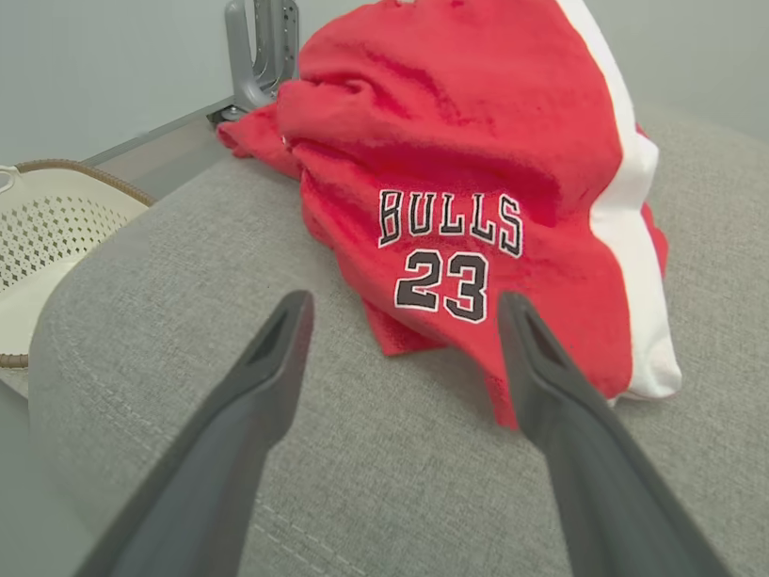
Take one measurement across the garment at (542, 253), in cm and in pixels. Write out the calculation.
True size ≈ 22.6 cm
Edge pixels: (356, 10), (652, 397)
Size in the image = sqrt((652 - 356)^2 + (397 - 10)^2) = 487 px
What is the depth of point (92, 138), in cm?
69.6
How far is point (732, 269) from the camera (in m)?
0.245
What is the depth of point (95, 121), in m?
0.689
